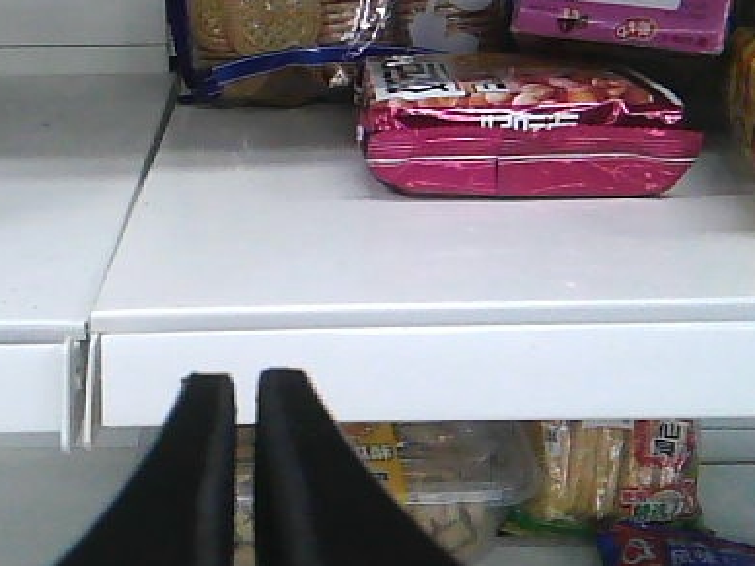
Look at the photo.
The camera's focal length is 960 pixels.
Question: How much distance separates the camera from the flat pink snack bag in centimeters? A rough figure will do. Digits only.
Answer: 36

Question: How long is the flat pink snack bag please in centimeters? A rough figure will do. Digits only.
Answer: 12

